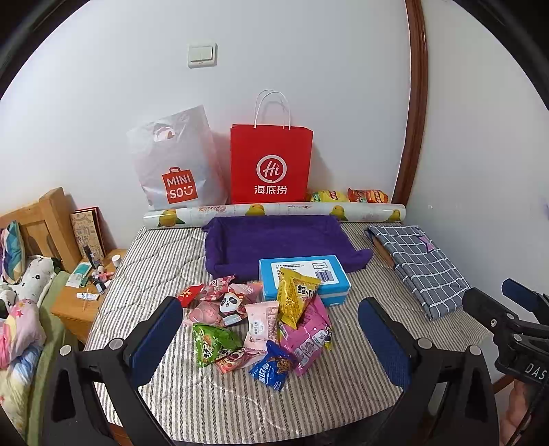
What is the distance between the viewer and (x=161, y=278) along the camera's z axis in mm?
411

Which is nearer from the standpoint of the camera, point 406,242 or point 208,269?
point 208,269

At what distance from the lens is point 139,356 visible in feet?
0.197

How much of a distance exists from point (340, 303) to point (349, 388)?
0.170 m

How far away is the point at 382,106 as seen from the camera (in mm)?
595

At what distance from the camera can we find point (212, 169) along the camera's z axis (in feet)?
1.779

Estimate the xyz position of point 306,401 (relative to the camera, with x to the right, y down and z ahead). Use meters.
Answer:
(0.050, 0.231, 0.229)

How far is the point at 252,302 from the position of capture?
0.347 m

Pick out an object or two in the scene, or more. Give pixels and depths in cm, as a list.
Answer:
- small blue packet (271, 369): 25.3 cm
- pink packet (309, 336): 27.1 cm
- red paper bag (271, 165): 56.0 cm
- striped tabletop (192, 401): 21.4 cm
- yellow packet (295, 298): 29.7 cm
- blue box (336, 287): 34.8 cm

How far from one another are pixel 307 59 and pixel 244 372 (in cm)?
81.6

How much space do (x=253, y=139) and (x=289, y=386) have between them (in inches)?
21.48

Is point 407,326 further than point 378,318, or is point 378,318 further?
point 407,326

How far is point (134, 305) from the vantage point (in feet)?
1.114

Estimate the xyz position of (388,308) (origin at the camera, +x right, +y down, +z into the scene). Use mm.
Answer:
(243, 145, 369)

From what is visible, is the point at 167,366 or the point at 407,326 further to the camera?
the point at 407,326

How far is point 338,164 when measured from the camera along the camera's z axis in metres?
0.712

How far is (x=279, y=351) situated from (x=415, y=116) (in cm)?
90.9

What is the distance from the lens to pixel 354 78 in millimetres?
531
